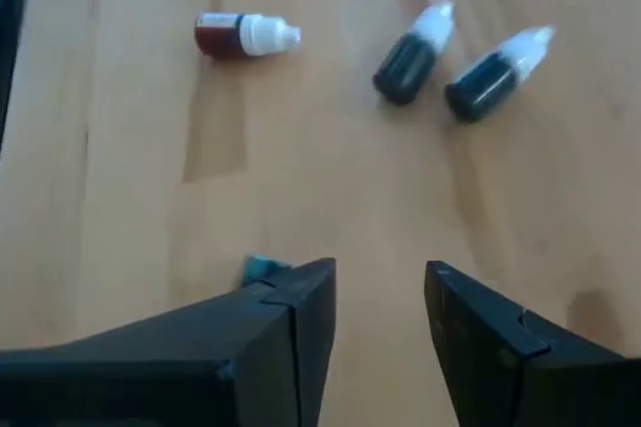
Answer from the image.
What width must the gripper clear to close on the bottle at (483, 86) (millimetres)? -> 16 millimetres
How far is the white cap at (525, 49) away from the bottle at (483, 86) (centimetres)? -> 2.4 centimetres
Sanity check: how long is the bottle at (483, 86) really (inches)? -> 2.1 inches
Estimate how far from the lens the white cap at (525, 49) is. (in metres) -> 0.155 metres
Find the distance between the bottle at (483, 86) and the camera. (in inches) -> 6.0 inches
